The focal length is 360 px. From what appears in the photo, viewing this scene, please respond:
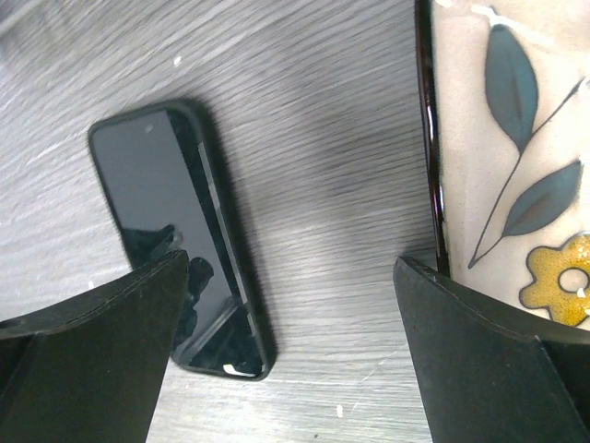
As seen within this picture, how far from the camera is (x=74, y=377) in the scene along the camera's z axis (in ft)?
0.247

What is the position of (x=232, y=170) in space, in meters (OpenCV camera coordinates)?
(-0.030, -0.024, 0.168)

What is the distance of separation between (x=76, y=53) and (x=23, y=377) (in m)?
0.179

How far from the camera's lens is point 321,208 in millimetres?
156

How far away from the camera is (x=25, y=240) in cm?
26.5

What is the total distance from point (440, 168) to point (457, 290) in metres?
0.044

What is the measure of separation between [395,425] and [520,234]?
0.391 feet

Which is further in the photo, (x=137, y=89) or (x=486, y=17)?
(x=137, y=89)

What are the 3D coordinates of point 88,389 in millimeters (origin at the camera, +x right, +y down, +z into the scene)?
(-47, 38, 81)

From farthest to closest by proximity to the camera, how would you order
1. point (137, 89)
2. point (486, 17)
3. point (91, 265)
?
point (91, 265) → point (137, 89) → point (486, 17)

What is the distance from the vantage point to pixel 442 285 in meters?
0.105

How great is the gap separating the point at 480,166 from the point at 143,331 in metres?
0.118

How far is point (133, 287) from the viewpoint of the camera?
0.336 feet

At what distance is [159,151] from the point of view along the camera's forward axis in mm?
168

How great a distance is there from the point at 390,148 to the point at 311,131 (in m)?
0.033

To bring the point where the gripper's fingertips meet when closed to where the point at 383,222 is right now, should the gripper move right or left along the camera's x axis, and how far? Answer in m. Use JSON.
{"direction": "right", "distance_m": 0.038}

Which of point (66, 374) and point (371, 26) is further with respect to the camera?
point (371, 26)

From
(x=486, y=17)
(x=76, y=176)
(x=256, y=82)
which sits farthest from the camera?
(x=76, y=176)

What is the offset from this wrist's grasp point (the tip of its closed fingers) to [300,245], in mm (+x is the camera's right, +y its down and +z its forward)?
(5, -7, 18)

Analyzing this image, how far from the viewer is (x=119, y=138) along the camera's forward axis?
0.175 meters

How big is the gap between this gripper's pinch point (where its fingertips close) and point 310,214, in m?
0.025

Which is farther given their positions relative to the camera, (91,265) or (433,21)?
(91,265)

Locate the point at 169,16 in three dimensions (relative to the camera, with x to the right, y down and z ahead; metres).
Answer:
(-0.055, -0.089, 0.155)

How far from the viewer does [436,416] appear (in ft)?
0.345

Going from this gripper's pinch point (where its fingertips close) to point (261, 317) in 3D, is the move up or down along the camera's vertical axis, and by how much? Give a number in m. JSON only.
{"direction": "down", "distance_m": 0.031}

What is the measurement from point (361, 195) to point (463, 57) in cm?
6.0

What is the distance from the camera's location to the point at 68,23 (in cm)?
17.9
